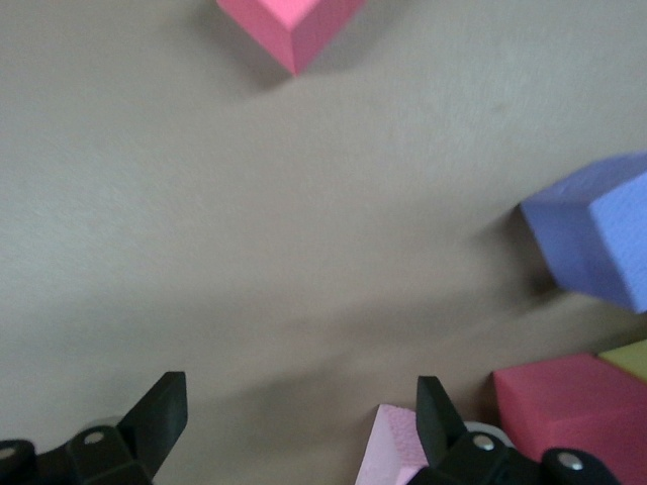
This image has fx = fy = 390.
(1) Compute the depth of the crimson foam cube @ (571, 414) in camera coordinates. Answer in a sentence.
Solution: The crimson foam cube @ (571, 414) has a depth from the camera of 18.9 centimeters.
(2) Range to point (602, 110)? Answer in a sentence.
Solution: Point (602, 110) lies at roughly 23.3 centimeters from the camera.
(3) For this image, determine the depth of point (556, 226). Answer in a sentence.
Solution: Point (556, 226) appears at a camera distance of 20.8 centimeters.
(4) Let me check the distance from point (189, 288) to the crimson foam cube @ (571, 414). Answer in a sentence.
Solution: The actual distance between point (189, 288) and the crimson foam cube @ (571, 414) is close to 21.4 centimeters.
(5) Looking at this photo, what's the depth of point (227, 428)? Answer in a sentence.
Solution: Measured from the camera, point (227, 428) is 24.2 centimeters away.
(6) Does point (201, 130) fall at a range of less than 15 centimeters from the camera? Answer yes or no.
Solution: no
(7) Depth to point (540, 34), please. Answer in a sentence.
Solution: The distance between the camera and point (540, 34) comes out to 22.8 centimeters.
